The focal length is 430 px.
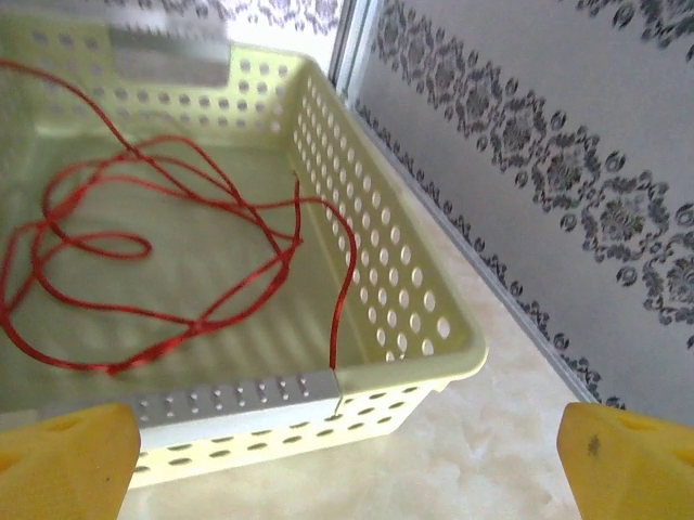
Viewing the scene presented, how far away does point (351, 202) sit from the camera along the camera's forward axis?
0.264 meters

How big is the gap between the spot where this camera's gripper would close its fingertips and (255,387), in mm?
41

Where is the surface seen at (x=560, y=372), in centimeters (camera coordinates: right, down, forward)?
(17.5, 8.9, 34.9)

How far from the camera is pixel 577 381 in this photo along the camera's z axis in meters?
0.340

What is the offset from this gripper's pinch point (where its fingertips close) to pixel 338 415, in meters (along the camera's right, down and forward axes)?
(-0.004, 0.023, 0.070)

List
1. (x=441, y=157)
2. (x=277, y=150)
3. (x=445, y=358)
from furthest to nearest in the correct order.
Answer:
1. (x=441, y=157)
2. (x=277, y=150)
3. (x=445, y=358)

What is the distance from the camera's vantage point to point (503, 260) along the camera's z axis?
0.396m

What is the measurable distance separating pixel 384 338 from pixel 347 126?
0.137 meters

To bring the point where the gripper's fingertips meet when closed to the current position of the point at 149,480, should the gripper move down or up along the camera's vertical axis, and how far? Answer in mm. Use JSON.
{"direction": "down", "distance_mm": 51}

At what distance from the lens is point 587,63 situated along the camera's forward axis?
12.15 inches

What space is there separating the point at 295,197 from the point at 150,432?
0.212m

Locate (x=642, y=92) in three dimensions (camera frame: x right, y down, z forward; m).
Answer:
(0.195, -0.114, 0.278)

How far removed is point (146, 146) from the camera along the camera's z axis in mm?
330

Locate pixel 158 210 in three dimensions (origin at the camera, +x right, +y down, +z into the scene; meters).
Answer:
(-0.126, -0.036, 0.284)

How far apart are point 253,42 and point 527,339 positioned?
1.548 ft

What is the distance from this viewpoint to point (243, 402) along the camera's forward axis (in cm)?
12.0

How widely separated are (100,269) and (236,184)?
0.397 feet

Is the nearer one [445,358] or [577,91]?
[445,358]

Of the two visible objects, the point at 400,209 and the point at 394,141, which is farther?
the point at 394,141

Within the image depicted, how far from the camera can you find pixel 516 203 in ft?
1.240

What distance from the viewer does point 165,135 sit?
339 mm

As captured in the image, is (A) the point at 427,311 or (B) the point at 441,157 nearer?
(A) the point at 427,311

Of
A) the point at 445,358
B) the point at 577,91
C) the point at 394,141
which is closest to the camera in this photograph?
the point at 445,358

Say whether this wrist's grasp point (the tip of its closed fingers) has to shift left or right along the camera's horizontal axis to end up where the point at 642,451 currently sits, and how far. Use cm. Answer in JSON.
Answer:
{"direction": "right", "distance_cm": 4.8}

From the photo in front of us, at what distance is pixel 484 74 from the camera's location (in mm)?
394

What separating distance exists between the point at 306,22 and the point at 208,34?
0.402 ft

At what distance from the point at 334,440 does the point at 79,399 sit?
0.114m
